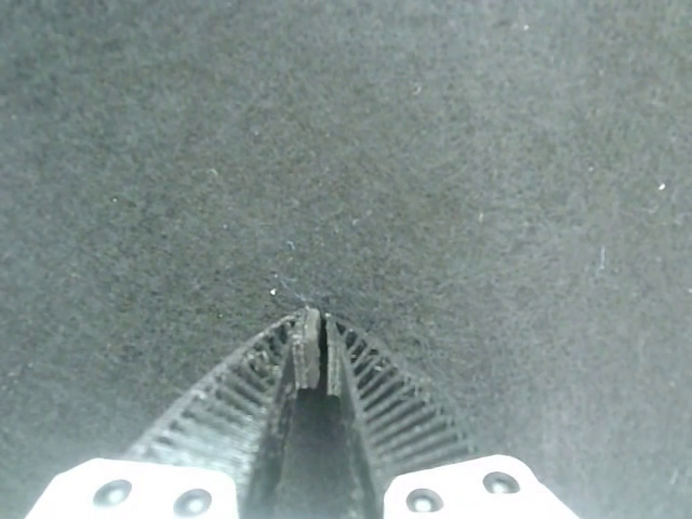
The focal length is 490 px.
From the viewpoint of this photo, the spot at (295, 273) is 13.8 cm away.
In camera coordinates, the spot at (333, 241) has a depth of 13.8 cm.
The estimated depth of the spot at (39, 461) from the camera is 13.7 cm.
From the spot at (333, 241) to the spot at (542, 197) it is 6.3 cm.
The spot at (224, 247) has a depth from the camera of 13.9 cm.
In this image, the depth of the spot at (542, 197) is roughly 14.5 cm.
